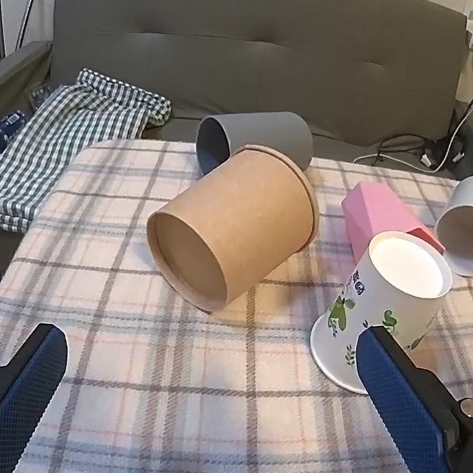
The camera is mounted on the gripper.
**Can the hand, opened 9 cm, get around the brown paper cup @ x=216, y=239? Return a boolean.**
true

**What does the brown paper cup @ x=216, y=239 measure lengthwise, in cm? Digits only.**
11.6

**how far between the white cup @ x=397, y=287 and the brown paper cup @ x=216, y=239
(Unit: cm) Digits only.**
9.9

